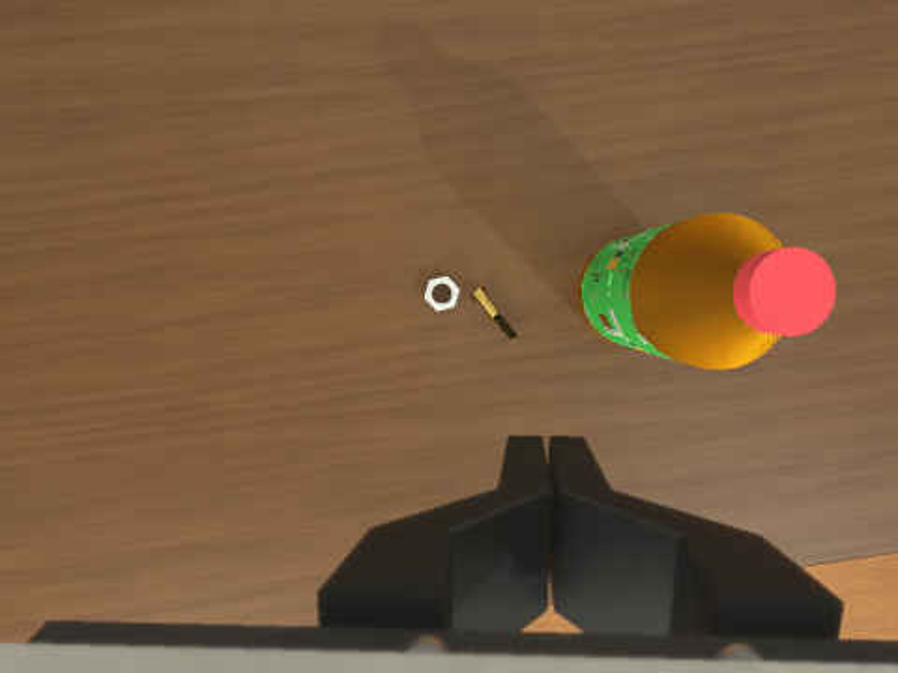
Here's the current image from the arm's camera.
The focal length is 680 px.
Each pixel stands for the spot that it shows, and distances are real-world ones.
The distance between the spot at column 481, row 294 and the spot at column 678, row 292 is 0.164 meters.
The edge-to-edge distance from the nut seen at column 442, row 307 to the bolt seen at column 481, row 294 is 0.008 meters.
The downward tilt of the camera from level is 86°.
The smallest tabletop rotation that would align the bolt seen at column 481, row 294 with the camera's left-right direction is 51°.
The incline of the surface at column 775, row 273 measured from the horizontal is 0°.
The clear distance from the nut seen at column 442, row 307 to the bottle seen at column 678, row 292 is 0.074 meters.
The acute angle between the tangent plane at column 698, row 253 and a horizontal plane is 63°.
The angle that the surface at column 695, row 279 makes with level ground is 63°.
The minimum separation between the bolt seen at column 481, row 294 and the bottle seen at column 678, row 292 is 0.043 meters.
